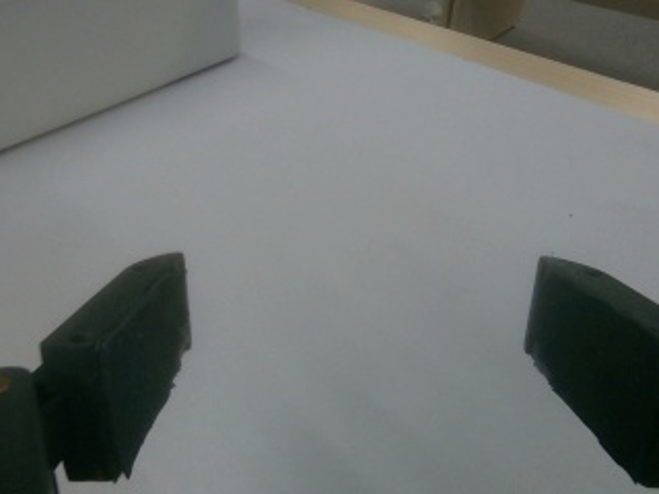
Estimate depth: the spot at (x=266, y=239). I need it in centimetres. About 25.2 cm from the camera.
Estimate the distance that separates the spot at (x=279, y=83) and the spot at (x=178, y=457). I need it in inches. 11.7 in or so.
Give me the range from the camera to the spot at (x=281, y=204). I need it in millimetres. 271 mm.
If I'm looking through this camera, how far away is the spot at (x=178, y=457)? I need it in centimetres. Roughly 17.2 cm from the viewpoint.
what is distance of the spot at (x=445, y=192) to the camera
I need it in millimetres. Somewhere near 277 mm.
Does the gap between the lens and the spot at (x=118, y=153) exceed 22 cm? Yes
